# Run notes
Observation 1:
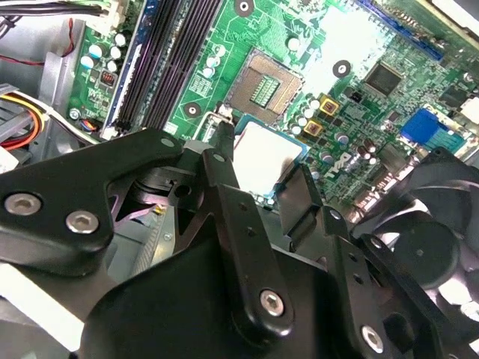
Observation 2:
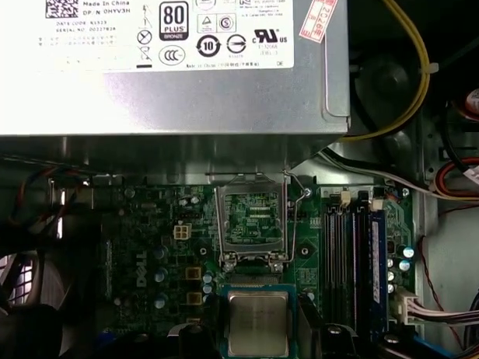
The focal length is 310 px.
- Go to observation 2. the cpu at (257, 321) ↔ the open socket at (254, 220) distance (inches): 3.5
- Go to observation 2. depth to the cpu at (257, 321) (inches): 5.9
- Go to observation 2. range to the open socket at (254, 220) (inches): 9.0
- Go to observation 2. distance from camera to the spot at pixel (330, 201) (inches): 8.9
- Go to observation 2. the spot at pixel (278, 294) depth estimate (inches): 6.0
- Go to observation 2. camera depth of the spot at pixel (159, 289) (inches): 9.0
